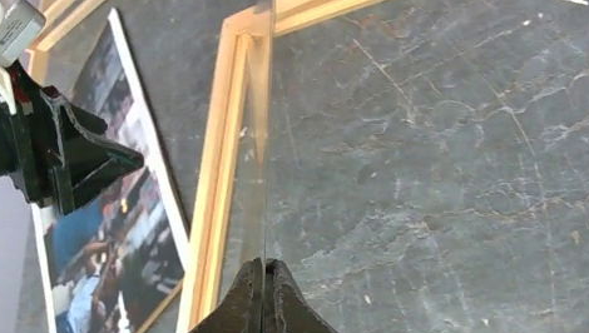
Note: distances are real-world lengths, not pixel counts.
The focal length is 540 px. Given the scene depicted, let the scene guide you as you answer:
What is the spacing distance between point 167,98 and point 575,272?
1.341 ft

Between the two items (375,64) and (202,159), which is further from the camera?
(202,159)

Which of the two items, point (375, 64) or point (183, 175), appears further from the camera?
point (183, 175)

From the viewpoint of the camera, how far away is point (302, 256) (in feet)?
1.183

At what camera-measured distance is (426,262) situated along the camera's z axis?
0.293 m

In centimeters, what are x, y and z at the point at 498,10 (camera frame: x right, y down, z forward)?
(10.7, -8.2, 29.7)

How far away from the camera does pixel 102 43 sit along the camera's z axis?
687mm

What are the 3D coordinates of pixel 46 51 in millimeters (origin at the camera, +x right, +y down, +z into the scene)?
(-393, -181, 858)

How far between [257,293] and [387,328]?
20.8cm

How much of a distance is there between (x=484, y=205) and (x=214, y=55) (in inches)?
11.74

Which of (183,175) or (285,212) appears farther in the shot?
(183,175)

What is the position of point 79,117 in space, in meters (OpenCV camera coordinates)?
(-0.185, -0.042, 0.463)

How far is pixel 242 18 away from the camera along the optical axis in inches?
17.32

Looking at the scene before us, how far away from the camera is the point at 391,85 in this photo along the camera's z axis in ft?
1.107

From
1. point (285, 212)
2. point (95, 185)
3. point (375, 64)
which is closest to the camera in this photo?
point (375, 64)

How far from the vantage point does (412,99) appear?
1.062 ft

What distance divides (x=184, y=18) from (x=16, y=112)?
0.237 m

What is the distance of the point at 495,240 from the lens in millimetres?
268

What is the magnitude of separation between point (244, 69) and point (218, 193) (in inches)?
4.05

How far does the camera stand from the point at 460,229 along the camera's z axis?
0.283 metres

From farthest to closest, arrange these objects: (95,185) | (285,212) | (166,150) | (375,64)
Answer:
1. (166,150)
2. (95,185)
3. (285,212)
4. (375,64)

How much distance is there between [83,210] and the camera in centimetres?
63.2

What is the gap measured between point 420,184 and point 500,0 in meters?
0.105
